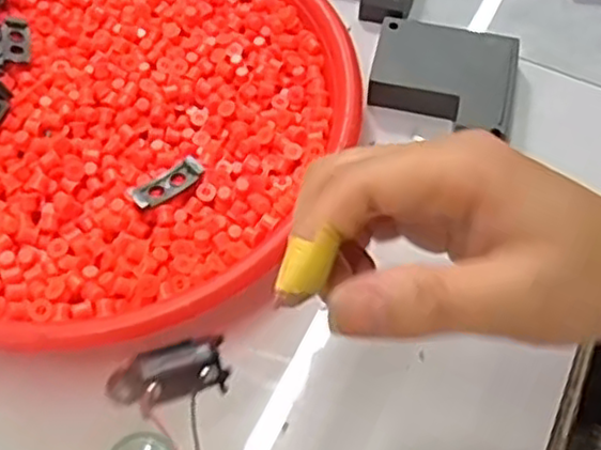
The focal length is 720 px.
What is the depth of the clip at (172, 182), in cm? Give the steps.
Opposite edges: (135, 204), (202, 165)
Real size ≈ 3.6 cm
Size in the image = √((202 - 135)² + (204 - 165)²) = 78 px
Distance = focal length × real size / size in the image = 720 × 3.6 / 78 = 33.2 cm
